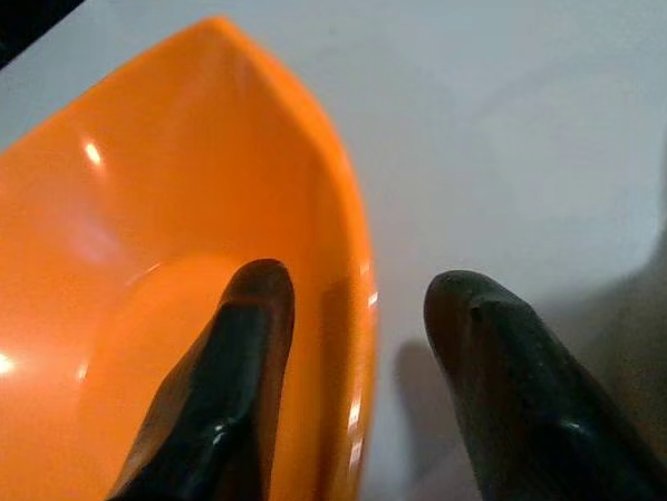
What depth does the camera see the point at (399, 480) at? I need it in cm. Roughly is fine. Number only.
10
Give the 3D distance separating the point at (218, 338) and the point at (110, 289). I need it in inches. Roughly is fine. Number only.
6
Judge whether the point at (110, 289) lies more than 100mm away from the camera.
Yes.
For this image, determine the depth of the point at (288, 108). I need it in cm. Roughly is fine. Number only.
12
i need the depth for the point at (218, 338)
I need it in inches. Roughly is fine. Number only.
3
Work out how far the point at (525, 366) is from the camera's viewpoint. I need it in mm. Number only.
64
